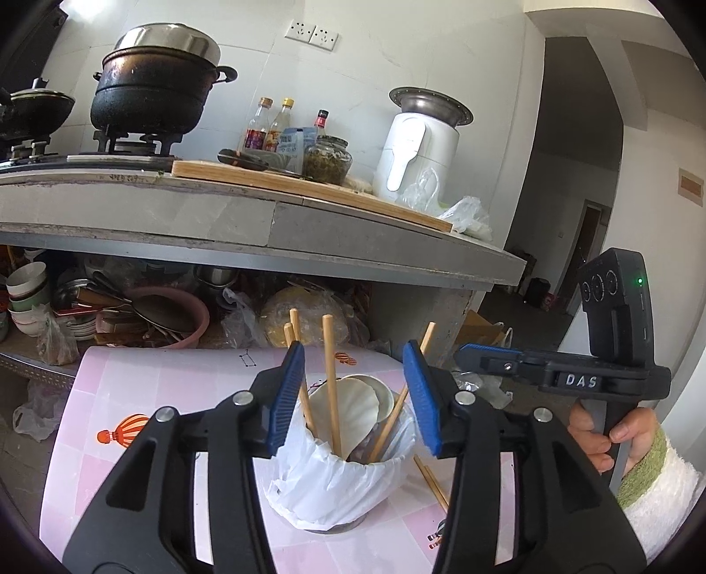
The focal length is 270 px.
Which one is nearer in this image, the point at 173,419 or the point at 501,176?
the point at 173,419

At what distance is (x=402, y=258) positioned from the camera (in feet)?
1.34

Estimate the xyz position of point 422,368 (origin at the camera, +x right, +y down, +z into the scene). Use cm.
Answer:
(2.6, 3.3, 9.7)

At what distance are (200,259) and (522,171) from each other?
5.346 ft

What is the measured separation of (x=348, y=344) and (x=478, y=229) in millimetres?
439

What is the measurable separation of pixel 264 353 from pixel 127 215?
0.34m

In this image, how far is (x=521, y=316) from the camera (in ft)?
10.24

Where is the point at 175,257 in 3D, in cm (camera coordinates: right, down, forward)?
(-24.3, -3.2, 30.9)

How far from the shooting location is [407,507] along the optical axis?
255 mm

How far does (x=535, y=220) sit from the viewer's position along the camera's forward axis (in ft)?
13.13

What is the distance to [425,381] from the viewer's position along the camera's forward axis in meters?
0.09

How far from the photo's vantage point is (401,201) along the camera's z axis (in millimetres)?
596

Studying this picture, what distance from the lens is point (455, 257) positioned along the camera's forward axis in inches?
18.14

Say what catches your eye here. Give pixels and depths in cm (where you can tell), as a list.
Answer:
- concrete counter (265, 216): 30.2 cm
- pink basin (199, 315): 55.3 cm
- white spoon (353, 406): 21.5 cm
- pink balloon-print table (132, 398)
- metal cup (340, 481): 15.1 cm
- chopstick (329, 375)

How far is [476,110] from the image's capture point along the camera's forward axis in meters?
0.98

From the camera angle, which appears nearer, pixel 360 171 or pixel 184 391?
pixel 184 391

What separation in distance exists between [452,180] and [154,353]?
3.939 feet

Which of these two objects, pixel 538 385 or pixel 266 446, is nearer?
pixel 266 446
